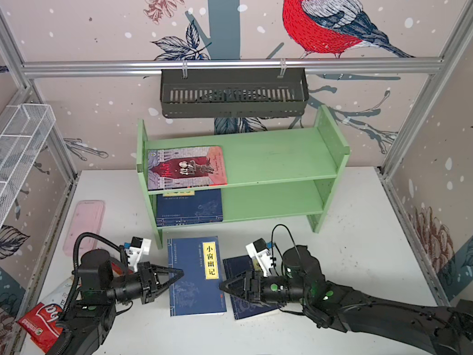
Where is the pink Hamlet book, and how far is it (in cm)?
(170, 167), 84.2 cm
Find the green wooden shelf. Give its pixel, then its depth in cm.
(281, 172), 86.1 cm
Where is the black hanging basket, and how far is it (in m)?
(212, 92), 1.076 m
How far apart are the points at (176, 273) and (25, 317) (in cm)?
43.1
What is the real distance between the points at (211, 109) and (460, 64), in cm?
69.8
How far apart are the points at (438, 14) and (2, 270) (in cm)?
132.3
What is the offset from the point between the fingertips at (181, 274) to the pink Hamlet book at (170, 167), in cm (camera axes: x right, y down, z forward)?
-3.7, -25.6, 7.0
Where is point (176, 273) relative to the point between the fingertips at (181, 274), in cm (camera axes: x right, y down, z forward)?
-1.2, -0.5, -1.0
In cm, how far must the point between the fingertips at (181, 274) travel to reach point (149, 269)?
8.8
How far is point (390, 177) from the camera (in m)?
1.257
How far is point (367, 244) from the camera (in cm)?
102.8
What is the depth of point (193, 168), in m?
0.848
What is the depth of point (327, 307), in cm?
62.8
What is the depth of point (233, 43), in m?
0.926
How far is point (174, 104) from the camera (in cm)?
93.9
